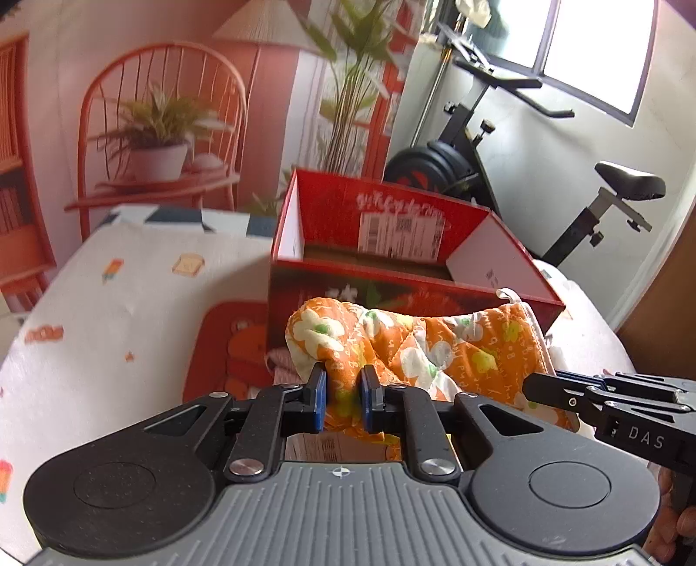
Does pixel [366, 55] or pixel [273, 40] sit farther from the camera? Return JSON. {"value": "pixel [366, 55]"}
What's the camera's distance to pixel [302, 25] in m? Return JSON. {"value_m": 0.582}
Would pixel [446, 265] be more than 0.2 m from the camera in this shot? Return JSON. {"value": true}
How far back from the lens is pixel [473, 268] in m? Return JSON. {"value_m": 0.452}
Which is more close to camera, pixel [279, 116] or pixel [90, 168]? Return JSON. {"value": "pixel [90, 168]"}
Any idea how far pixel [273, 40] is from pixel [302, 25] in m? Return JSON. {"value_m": 0.086}
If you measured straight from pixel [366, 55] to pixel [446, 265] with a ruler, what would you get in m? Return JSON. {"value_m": 0.668}
